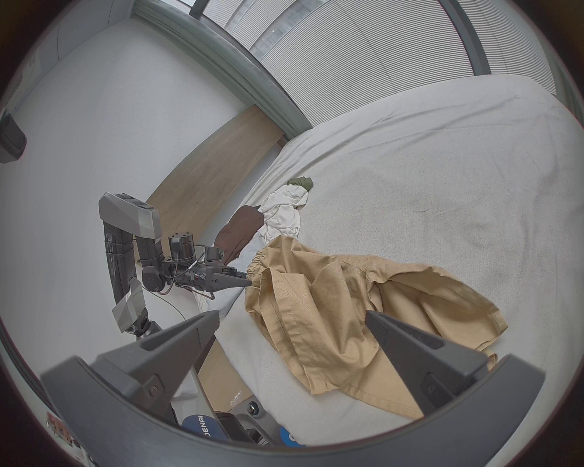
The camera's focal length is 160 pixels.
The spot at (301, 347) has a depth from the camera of 6.9 in.
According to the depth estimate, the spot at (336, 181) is 18.6 in from the camera.
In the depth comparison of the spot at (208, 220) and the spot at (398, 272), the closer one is the spot at (398, 272).
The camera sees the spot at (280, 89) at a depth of 37.8 in.
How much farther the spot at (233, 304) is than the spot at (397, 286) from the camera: 10.6 in.
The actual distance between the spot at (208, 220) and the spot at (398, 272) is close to 40.0 in.
